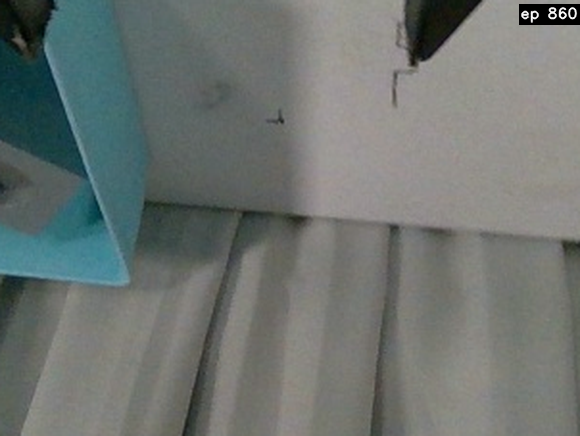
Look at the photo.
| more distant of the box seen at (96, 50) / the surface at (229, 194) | The surface at (229, 194). |
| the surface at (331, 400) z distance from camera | 500 millimeters. |
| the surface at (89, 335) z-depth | 544 millimeters. |
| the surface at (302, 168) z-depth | 571 millimeters. |
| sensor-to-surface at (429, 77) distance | 483 millimeters. |
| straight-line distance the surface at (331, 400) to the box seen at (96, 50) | 261 millimeters. |
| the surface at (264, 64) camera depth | 494 millimeters. |
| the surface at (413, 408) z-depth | 511 millimeters. |
